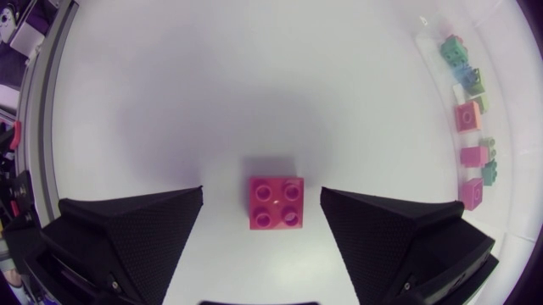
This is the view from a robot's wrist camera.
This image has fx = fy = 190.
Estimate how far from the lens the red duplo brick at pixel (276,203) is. The red duplo brick at pixel (276,203) is at a depth of 105 mm.
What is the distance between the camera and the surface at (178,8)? The surface at (178,8) appears at a camera distance of 137 mm.
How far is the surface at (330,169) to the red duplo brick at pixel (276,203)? distance from the surface at (330,169) to the red duplo brick at pixel (276,203) is roughly 49 mm
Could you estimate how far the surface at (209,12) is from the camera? The distance between the lens and the surface at (209,12) is 137 mm.
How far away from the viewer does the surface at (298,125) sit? The camera is separated from the surface at (298,125) by 131 mm.
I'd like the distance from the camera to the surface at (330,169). The estimated depth of the surface at (330,169) from the camera is 129 mm.
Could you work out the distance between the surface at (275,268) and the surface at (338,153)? distance from the surface at (275,268) to the surface at (338,153) is roughly 97 mm
